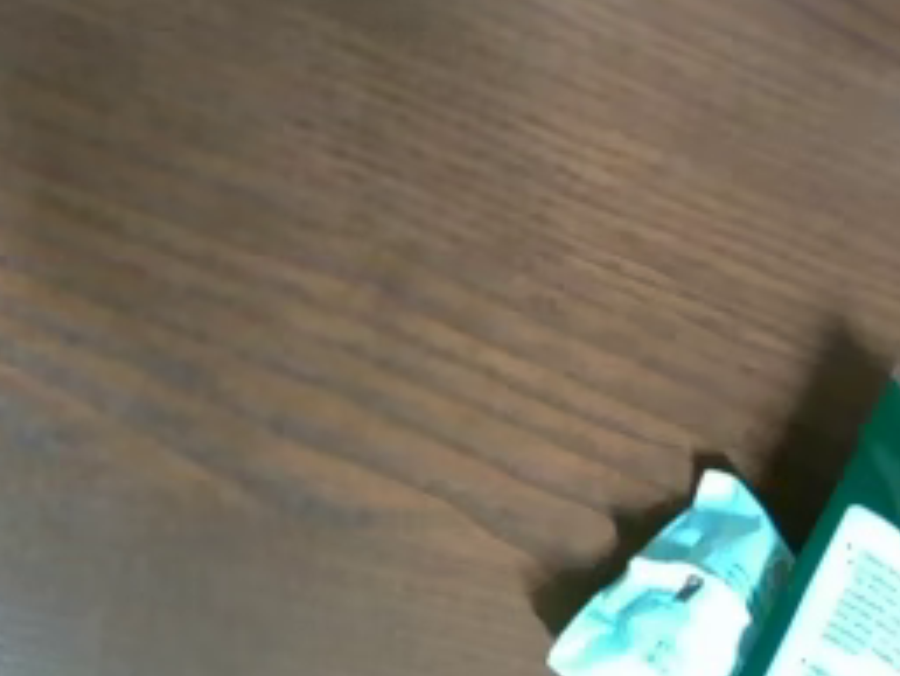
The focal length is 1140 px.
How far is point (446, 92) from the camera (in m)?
0.336
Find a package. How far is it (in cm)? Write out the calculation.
Position in the image: (653, 642)
Edge pixels: (602, 589), (736, 665)
Span in pixels = √((736 - 602)² + (665 - 589)²) = 154 px
True span ≈ 4.2 cm
Depth = focal length × true span / span in pixels = 1140 × 4.2 / 154 = 31.1 cm
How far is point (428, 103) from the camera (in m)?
0.335
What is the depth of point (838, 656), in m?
0.315
